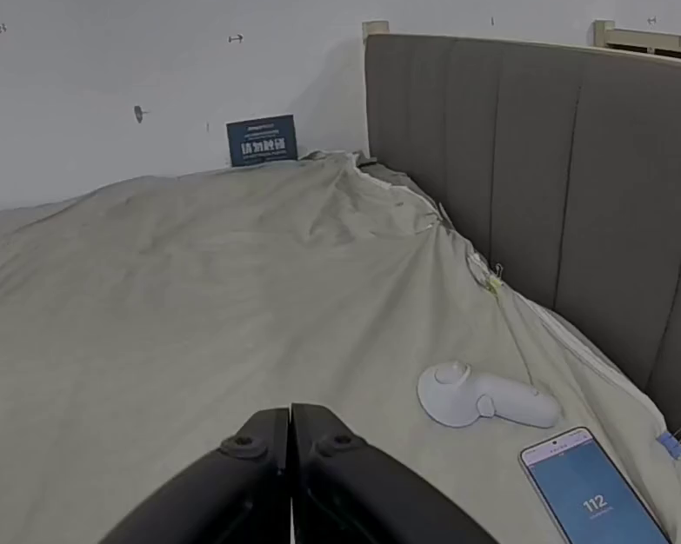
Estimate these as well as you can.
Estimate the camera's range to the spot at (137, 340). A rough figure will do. Approximately 23 inches
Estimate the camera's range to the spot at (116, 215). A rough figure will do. Approximately 38 inches
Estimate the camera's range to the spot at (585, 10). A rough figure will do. Approximately 52 inches
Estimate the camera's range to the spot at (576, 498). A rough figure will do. Approximately 14 inches
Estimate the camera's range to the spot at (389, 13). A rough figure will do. Approximately 47 inches
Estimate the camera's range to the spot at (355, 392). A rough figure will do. Approximately 19 inches
